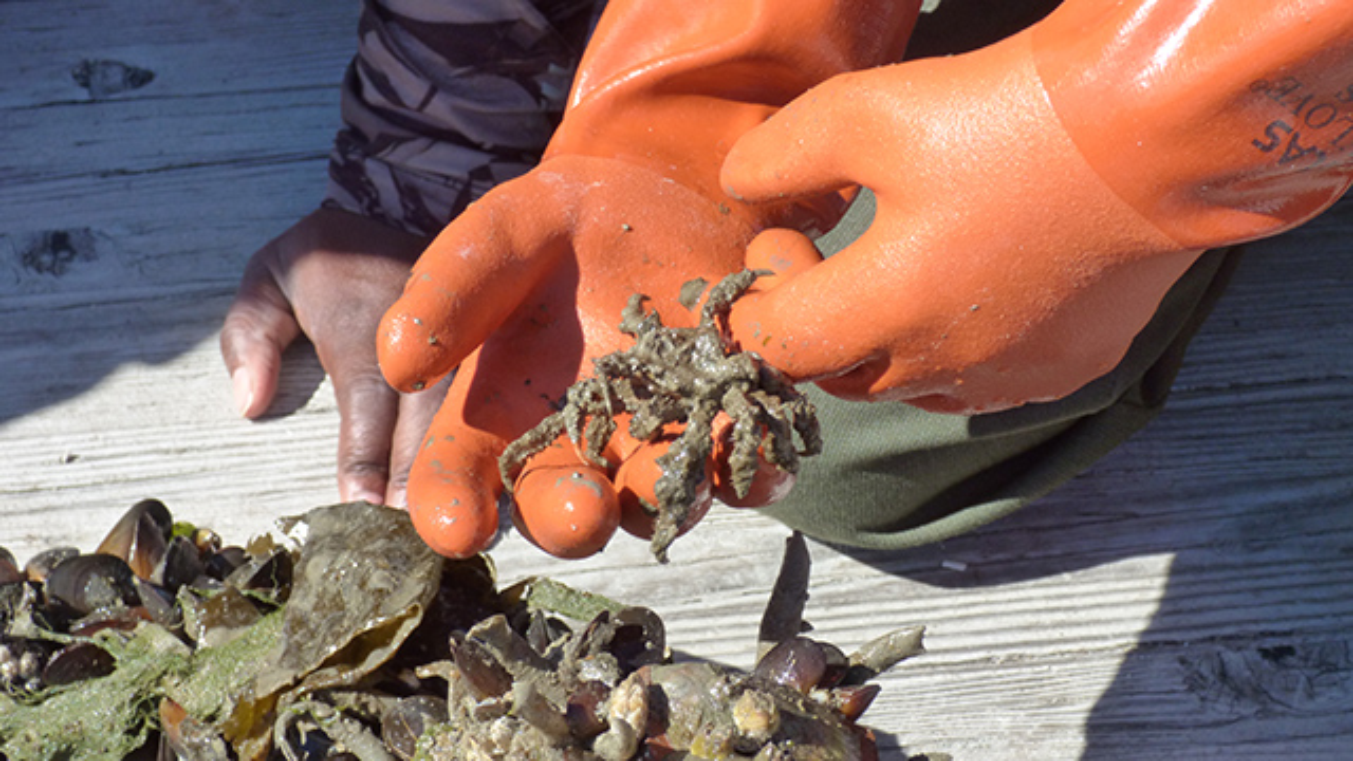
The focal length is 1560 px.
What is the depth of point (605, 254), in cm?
79.1
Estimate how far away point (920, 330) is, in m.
0.728
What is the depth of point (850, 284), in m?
0.725
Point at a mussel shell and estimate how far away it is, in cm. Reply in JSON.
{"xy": [94, 584], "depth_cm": 80.5}
